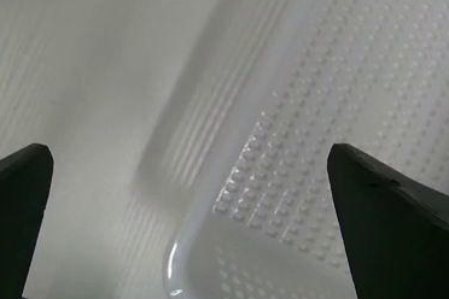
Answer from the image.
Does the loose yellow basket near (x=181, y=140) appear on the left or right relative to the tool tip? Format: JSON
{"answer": null}
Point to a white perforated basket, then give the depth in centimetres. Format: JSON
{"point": [382, 39], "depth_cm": 39}
